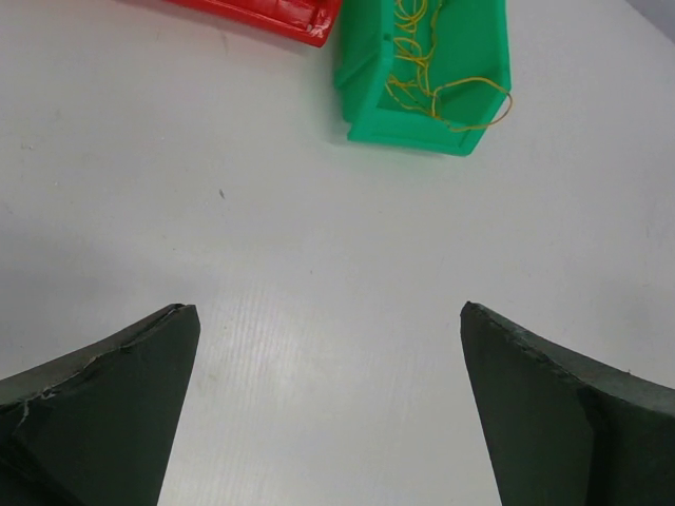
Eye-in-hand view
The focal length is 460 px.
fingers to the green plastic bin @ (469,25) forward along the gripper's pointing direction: 32.5 cm.
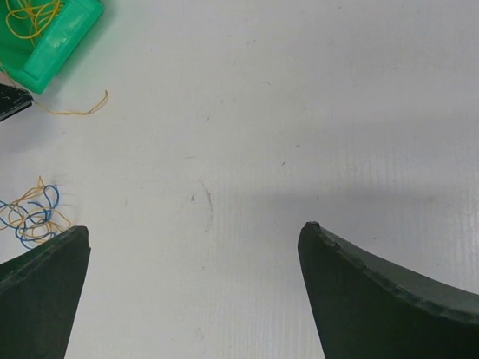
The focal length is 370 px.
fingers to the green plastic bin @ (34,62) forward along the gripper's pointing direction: 25.6 cm.
